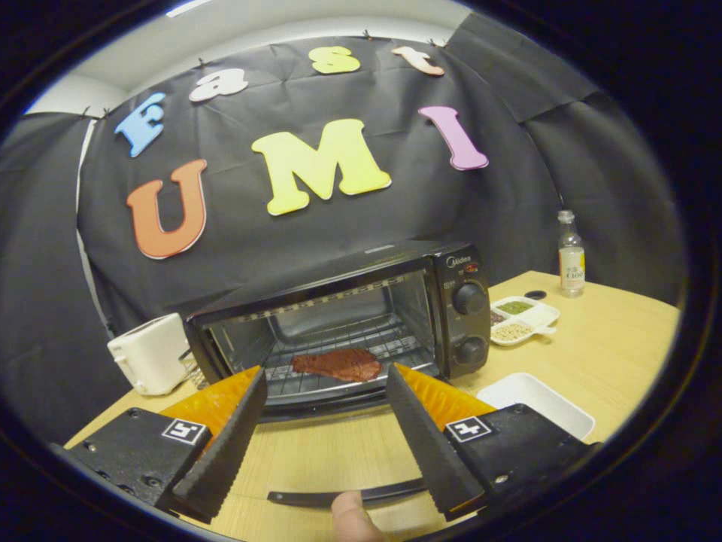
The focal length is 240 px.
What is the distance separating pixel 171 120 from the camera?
494 millimetres

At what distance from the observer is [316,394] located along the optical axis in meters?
0.25

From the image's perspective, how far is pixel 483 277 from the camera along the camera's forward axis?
0.23 meters

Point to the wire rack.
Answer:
(321, 380)

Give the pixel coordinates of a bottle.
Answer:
(569,256)

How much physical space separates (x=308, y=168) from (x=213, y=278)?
0.43 meters

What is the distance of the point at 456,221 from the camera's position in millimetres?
653

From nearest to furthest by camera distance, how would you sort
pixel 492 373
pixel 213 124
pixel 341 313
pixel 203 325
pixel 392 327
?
pixel 203 325 → pixel 492 373 → pixel 392 327 → pixel 341 313 → pixel 213 124

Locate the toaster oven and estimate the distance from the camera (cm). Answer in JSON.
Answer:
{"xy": [442, 301], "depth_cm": 23.6}

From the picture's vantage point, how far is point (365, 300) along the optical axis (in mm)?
452

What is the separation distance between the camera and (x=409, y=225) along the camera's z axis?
0.63 metres

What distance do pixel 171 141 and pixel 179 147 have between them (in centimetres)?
6.7

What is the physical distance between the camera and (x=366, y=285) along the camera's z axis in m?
0.23

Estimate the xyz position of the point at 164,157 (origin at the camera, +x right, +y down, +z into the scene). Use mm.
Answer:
(-629, -446, 507)

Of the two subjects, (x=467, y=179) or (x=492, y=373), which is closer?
(x=492, y=373)

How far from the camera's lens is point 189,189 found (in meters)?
0.54

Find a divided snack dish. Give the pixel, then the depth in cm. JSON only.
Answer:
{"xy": [524, 320], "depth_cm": 34.2}

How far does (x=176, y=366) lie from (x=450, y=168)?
36.80 inches

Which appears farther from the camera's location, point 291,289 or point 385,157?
point 385,157

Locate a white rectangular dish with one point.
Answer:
(535, 402)

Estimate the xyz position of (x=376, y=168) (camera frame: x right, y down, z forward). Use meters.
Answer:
(0.052, -0.329, 0.624)

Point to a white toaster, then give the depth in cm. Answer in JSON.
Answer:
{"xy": [153, 354], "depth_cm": 31.5}

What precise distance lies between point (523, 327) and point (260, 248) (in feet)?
2.02
